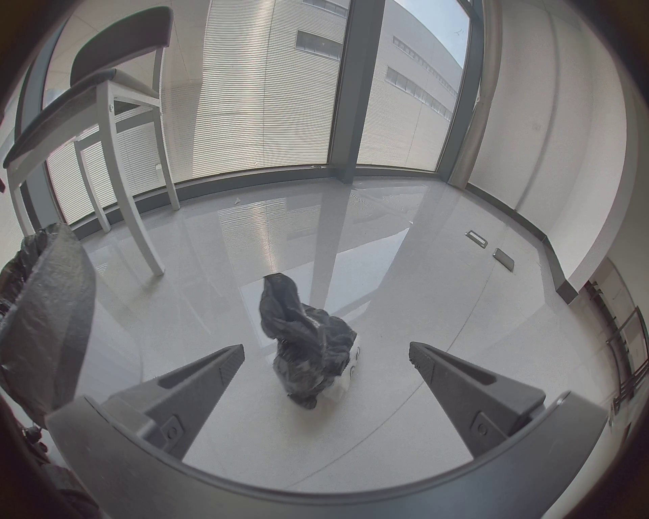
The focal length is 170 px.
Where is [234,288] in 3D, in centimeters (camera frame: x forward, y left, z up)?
(34.5, 19.1, -6.1)

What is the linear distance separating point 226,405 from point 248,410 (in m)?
0.034

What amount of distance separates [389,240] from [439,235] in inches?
11.21

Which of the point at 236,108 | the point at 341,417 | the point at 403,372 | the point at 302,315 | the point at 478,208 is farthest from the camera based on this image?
the point at 478,208

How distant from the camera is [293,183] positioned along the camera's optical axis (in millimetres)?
846

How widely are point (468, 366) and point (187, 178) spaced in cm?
95.8

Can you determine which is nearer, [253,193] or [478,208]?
[253,193]

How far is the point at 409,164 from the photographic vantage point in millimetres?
1346

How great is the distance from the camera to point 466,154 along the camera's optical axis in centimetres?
131.8

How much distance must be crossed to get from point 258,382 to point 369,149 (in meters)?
1.300

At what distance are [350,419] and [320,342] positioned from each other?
0.175 meters

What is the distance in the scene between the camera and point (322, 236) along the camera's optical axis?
521mm

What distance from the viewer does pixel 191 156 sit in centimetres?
56.7

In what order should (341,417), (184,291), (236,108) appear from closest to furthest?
(341,417)
(184,291)
(236,108)

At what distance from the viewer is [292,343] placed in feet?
0.469

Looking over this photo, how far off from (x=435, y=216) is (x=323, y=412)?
0.931m

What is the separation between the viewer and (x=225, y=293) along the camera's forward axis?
0.332m

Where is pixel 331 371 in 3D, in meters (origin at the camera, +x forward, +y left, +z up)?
(0.141, -0.006, -0.100)

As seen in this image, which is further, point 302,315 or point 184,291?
point 184,291

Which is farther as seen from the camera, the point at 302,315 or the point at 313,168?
the point at 313,168

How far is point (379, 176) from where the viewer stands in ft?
3.803

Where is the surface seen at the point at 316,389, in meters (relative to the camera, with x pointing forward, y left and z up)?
(0.157, 0.008, -0.134)

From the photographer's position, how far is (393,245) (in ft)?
1.755
